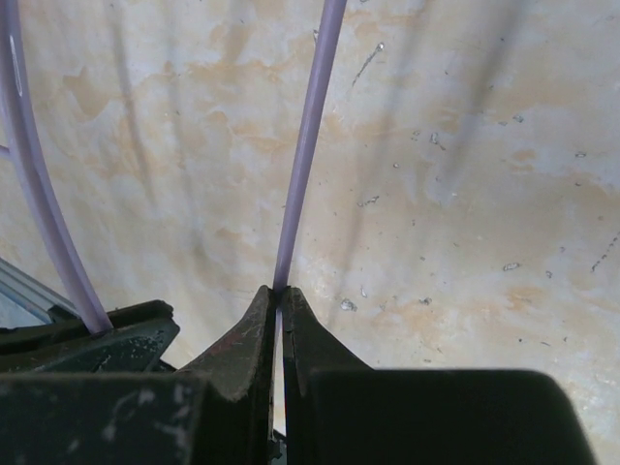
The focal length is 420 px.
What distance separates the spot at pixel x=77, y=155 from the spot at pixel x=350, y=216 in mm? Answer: 211 mm.
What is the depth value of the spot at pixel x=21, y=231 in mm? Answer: 413 mm.
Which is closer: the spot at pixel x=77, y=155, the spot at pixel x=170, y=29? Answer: The spot at pixel x=170, y=29.
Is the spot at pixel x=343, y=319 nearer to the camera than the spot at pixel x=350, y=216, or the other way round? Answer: The spot at pixel x=350, y=216.
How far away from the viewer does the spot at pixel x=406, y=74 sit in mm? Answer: 150 mm.
